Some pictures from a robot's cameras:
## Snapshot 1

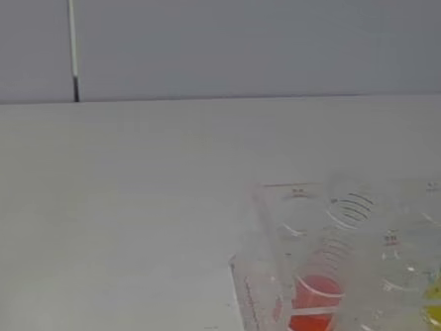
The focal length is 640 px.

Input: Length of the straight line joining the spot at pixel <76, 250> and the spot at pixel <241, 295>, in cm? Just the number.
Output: 10.5
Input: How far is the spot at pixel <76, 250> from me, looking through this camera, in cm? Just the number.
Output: 38.6
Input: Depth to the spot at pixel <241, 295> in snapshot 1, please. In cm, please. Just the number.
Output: 36.7
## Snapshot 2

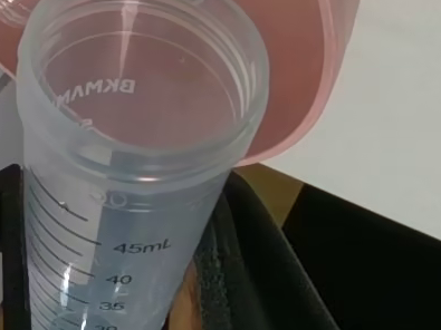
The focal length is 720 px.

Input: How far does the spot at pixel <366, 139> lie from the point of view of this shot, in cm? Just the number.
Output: 33.0
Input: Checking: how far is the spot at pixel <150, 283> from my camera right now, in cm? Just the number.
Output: 12.0
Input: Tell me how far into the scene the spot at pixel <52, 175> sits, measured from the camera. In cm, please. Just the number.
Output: 10.3
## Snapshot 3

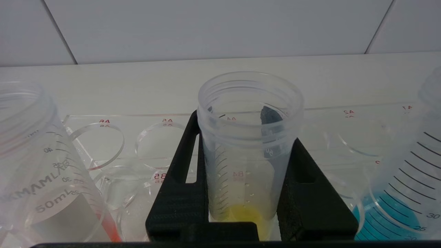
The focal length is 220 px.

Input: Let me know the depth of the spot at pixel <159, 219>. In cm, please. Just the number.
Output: 6.7
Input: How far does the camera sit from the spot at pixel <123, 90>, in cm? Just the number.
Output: 31.3
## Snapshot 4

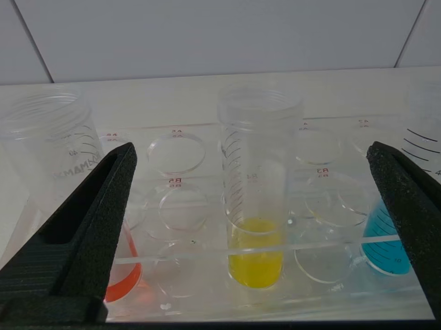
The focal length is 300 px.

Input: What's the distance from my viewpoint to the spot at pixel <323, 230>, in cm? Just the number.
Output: 20.3
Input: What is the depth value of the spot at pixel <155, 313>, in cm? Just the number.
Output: 16.9
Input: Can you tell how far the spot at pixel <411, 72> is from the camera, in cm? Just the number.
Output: 34.0
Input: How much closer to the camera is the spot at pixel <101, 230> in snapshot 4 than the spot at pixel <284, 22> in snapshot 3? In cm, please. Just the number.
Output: 23.7
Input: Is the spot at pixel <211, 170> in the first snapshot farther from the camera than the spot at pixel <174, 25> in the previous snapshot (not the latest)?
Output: yes
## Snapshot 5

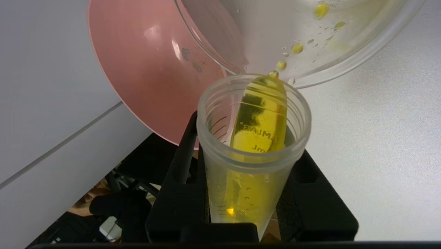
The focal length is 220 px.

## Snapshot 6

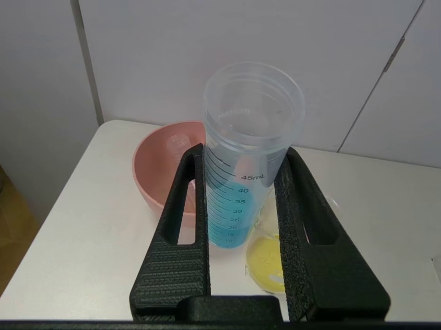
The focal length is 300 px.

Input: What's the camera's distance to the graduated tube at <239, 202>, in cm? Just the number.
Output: 12.5
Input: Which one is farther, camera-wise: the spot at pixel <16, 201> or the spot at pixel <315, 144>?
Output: spot at pixel <16, 201>
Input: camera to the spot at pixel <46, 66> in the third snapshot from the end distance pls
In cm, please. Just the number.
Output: 31.9
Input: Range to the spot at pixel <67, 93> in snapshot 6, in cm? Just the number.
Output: 47.5
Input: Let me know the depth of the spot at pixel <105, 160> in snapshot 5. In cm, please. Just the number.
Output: 52.5
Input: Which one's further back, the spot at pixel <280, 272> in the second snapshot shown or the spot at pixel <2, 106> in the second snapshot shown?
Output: spot at pixel <2, 106> in the second snapshot shown
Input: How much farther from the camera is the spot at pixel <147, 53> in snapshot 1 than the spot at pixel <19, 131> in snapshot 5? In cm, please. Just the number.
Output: 23.1
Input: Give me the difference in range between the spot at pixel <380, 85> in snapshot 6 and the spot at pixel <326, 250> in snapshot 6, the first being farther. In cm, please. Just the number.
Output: 32.8
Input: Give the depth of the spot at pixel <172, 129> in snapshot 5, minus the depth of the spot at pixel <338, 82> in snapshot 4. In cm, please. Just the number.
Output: -9.3
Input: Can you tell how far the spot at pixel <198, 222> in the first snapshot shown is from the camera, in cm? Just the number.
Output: 41.6
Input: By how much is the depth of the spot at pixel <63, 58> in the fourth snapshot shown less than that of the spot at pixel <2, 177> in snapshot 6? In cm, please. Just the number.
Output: 91.9
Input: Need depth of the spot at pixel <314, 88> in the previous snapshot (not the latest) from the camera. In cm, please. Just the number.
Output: 19.9
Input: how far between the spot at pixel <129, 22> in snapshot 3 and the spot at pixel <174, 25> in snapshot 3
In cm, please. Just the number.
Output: 6.2
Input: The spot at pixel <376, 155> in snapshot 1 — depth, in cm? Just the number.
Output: 48.2
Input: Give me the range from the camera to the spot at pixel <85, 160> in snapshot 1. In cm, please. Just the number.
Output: 44.8
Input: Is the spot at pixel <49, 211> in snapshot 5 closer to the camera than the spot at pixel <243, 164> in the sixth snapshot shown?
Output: no
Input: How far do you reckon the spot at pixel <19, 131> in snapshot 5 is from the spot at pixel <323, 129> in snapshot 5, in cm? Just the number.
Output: 33.1
